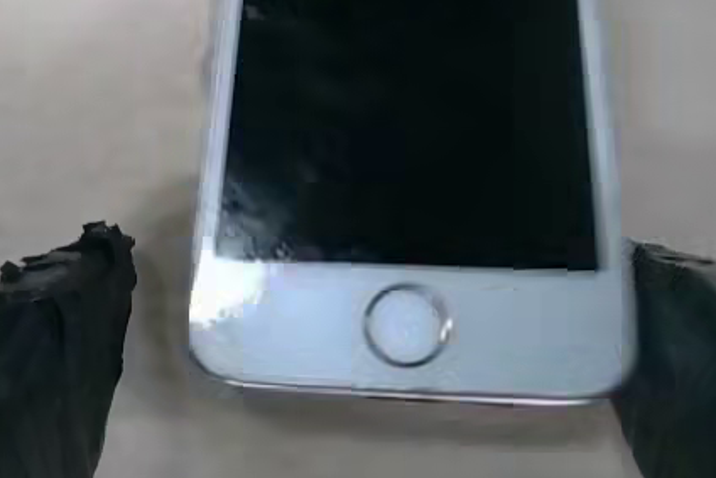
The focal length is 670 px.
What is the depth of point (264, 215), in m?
0.087
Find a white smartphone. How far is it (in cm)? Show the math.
Pixel: (407, 225)
Opposite edges: (211, 103), (608, 103)
Apparent size = 608 − 211 = 397 px
Real size ≈ 5.4 cm
Depth = focal length × real size ÷ apparent size = 670 × 5.4 ÷ 397 = 9.1 cm
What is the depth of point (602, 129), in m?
0.088
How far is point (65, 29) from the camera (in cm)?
12.2
